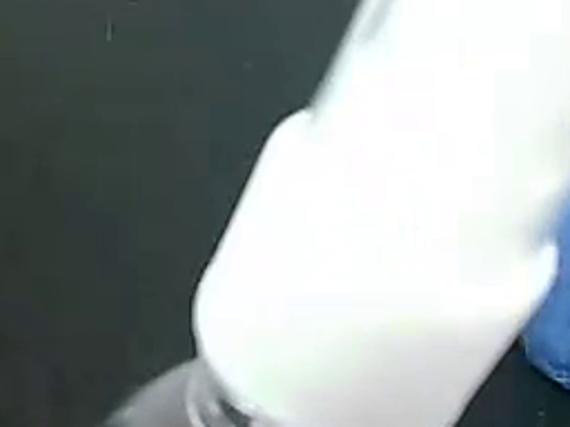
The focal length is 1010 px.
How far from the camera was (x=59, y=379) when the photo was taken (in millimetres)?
217

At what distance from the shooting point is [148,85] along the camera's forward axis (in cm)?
32.9

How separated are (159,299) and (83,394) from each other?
0.04 metres

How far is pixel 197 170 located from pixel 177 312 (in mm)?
64

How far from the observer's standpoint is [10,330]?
0.23m

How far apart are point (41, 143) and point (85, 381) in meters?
0.10

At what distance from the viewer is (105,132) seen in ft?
0.99

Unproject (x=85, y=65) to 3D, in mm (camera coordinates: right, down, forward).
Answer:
(-65, -49, 331)

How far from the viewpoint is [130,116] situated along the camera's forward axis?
1.025 feet

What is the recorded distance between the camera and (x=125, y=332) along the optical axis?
233 millimetres

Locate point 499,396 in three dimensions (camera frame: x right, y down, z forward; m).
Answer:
(0.049, 0.043, 0.238)

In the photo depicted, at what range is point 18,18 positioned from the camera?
1.135 ft

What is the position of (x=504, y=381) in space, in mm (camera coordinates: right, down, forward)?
(51, 40, 243)

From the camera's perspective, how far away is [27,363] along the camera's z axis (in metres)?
0.22

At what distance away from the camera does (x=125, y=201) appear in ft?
0.91
